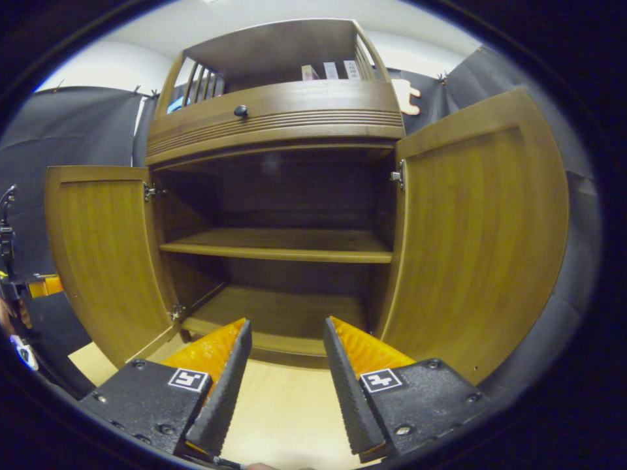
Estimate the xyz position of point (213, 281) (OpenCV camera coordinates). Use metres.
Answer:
(-0.353, 0.189, 0.665)

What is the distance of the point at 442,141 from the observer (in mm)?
175

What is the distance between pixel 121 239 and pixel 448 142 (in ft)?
1.842

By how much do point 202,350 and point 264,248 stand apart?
33.6 cm

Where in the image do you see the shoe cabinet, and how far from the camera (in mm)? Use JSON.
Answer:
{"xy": [279, 245], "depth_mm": 444}

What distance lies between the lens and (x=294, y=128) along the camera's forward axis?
301mm

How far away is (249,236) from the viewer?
1.723 ft

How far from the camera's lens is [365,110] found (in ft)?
0.937

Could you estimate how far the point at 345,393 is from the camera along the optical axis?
0.221 ft

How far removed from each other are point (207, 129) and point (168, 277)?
1.374 ft

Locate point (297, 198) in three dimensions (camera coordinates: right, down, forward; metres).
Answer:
(-0.049, -0.129, 0.647)

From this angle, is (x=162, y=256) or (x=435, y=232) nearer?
(x=435, y=232)

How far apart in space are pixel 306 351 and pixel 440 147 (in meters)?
0.524

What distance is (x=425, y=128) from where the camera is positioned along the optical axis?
0.198 metres

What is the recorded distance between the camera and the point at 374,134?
0.953ft

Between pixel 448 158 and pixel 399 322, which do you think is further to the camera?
pixel 399 322

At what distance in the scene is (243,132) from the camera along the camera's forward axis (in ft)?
1.019

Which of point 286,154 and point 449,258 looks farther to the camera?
point 286,154
